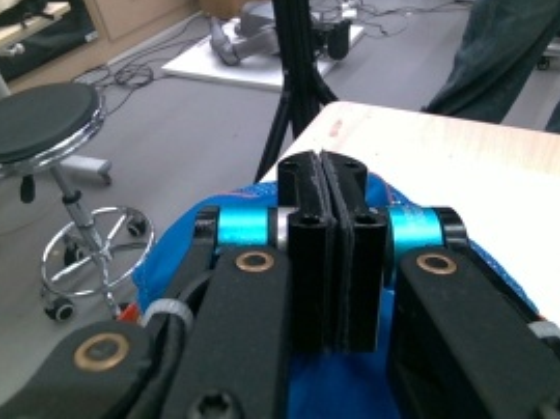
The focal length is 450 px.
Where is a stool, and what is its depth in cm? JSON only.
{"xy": [15, 142], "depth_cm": 88.6}
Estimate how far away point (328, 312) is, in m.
0.09
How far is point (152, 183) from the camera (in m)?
1.64
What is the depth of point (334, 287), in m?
0.09
